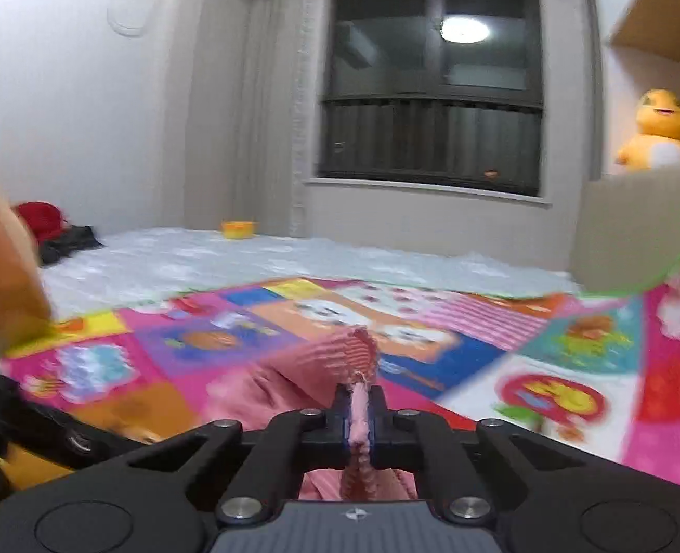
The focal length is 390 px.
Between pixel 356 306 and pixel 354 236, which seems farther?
pixel 354 236

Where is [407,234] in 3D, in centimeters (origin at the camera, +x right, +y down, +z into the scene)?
(38.3, -24.3, 218.3)

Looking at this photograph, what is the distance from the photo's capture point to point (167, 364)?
38.2cm

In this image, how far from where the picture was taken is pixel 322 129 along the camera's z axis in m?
2.393

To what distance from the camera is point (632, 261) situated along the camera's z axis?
21.81 inches

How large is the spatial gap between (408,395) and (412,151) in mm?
2088

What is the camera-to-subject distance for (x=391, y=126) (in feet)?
7.357

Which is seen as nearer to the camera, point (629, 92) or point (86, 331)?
point (86, 331)

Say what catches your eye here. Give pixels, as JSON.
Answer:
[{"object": "dark window", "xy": [435, 80]}]

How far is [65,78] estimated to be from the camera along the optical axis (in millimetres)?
1268

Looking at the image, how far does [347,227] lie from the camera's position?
2319 mm

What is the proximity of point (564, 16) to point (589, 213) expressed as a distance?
151.4 cm

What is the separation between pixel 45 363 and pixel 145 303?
23.9cm

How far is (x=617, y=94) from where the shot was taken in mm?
966

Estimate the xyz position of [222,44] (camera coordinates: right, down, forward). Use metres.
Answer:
(-0.755, -1.486, 2.072)

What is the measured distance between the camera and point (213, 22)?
1.941 meters

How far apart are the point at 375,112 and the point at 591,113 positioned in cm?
129.6

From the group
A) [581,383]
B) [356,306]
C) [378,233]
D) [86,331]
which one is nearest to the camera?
[581,383]
